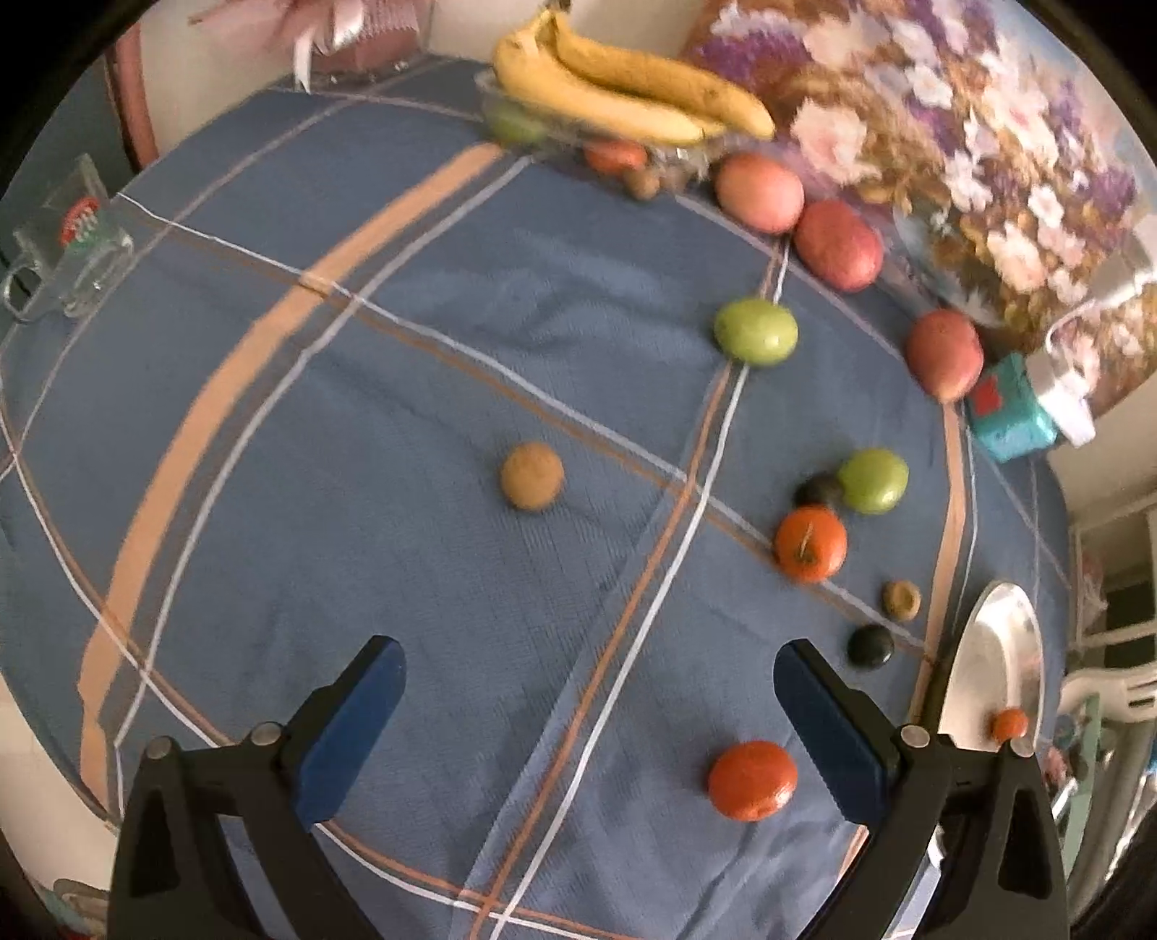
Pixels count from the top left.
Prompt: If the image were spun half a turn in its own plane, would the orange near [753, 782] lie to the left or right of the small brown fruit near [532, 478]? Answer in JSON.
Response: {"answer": "left"}

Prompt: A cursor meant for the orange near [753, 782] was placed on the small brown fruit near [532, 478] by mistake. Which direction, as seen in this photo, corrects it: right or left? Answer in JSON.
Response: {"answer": "right"}

